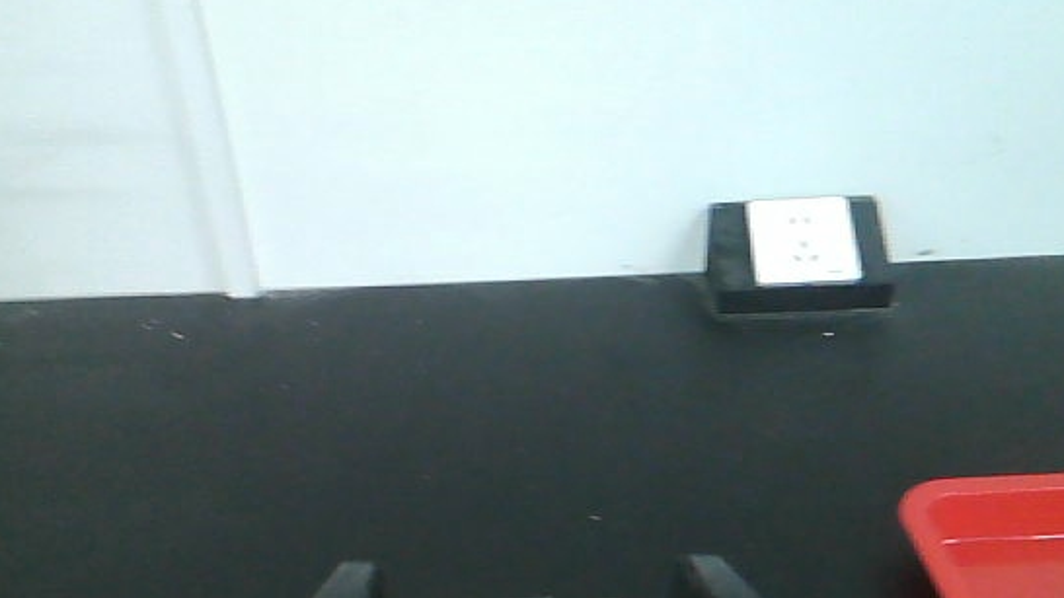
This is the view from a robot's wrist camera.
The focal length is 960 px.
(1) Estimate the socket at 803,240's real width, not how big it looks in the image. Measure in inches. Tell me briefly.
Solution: The width of the socket at 803,240 is 3.6 in.
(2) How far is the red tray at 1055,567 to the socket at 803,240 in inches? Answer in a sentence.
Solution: The socket at 803,240 lies at a distance from the red tray at 1055,567 of about 14.5 in.
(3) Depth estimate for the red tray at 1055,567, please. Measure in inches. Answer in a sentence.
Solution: The z-distance from the camera to the red tray at 1055,567 is 21.6 in.
